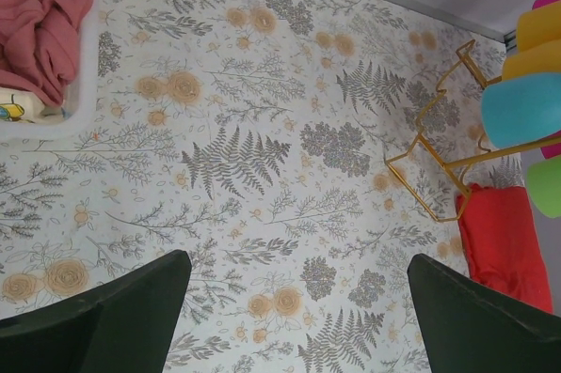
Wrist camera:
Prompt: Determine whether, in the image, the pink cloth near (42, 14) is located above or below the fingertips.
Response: The pink cloth near (42, 14) appears above the fingertips in the image.

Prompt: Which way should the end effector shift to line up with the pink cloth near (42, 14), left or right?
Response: The pink cloth near (42, 14) is positioned to the gripper's left.

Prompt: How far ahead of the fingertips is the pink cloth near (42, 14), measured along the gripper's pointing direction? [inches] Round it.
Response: The forward offset of the pink cloth near (42, 14) from the gripper's fingertips along the gripper's axis is 10in.

